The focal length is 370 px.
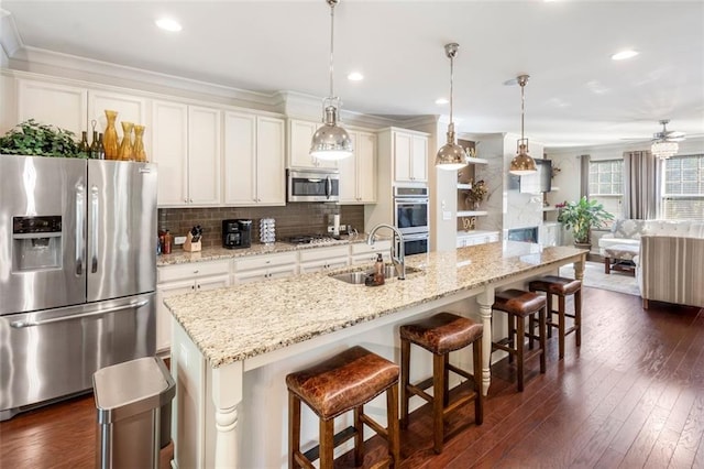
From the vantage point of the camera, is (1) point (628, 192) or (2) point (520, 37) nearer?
(2) point (520, 37)

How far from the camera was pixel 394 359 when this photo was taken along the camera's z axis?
2398 millimetres

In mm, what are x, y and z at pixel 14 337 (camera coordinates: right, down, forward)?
(-2237, 682, 2457)

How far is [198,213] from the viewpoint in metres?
3.97

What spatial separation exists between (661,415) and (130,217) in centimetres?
407

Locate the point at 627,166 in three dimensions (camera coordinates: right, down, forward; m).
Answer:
(5.89, -1.45, 7.92)

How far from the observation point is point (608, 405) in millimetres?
2633

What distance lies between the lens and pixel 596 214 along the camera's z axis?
8.32 metres

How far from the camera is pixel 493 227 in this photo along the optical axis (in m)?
6.91

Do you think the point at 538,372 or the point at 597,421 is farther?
the point at 538,372

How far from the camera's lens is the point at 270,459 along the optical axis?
179 centimetres

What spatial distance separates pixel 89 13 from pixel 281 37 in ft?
4.15

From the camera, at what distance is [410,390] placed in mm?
2340

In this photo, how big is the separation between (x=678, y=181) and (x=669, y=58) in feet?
19.3

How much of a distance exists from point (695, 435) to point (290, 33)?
3786 mm

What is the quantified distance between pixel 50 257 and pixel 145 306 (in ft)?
2.41

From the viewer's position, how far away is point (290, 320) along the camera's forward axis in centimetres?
168

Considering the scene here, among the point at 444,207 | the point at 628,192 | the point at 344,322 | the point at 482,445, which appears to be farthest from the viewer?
the point at 628,192

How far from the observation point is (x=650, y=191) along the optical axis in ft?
25.1

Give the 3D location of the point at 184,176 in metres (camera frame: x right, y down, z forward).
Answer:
(-1.62, -0.56, 3.58)

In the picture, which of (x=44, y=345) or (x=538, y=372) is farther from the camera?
(x=538, y=372)

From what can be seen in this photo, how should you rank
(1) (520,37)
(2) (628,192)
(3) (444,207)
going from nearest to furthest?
(1) (520,37) → (3) (444,207) → (2) (628,192)

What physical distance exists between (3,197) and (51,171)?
31 cm
